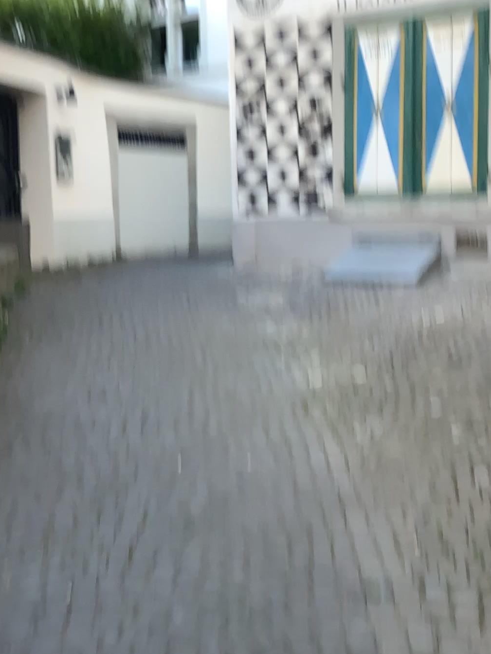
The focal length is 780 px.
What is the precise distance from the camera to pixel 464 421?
3.64 metres

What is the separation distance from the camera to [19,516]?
2693 millimetres

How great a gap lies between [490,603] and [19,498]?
1.60 metres

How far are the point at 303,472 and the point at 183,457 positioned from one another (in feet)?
1.63

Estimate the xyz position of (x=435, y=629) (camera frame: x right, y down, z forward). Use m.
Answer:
(0.51, 0.80, 2.16)

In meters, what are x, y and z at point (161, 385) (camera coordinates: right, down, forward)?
(-0.45, 0.31, 4.26)

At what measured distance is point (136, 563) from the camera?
7.98 feet

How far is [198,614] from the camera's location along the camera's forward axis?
2198 millimetres

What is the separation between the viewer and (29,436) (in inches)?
135

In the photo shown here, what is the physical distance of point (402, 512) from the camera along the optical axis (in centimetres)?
281

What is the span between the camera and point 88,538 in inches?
101

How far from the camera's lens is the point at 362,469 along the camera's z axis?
319 centimetres

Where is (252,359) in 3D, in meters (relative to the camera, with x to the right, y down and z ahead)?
(0.05, 0.20, 4.85)

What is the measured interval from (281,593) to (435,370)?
2.43m

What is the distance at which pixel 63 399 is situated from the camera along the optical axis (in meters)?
3.95
